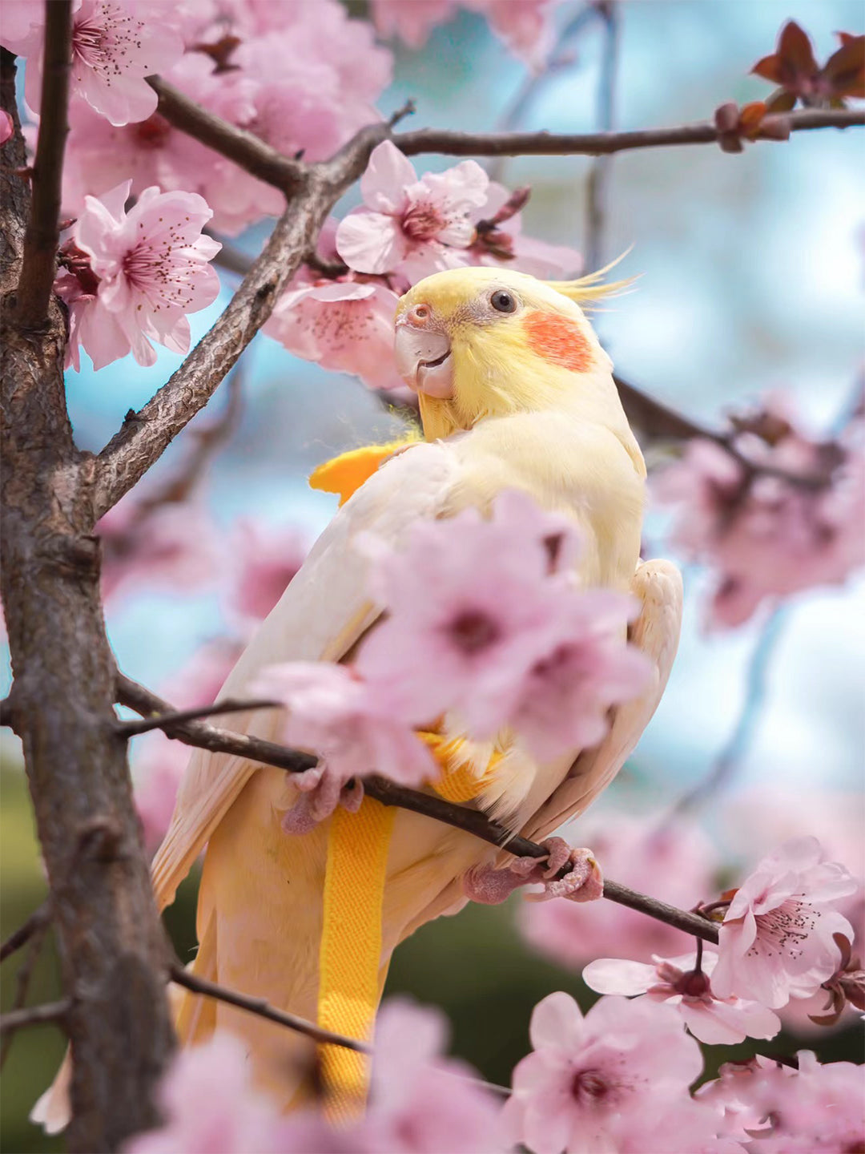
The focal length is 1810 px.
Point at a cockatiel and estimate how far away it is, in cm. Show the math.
Position in the image: (408, 862)
Endpoints: (257, 1082), (586, 280)
Apparent size = √((586 - 257)² + (1082 - 280)²) = 867 px
Actual size ≈ 20.8 cm
Distance = focal length × actual size / apparent size = 1810 × 20.8 / 867 = 43.4 cm
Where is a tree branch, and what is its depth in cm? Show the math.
Position in the image: (399, 800)
Endpoints: (118, 689), (713, 925)
Apparent size = √((713 - 118)² + (925 - 689)²) = 640 px
Actual size ≈ 13.5 cm
Distance = focal length × actual size / apparent size = 1810 × 13.5 / 640 = 38.2 cm
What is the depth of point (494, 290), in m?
0.455
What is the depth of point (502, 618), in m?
0.297
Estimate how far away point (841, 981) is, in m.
0.411
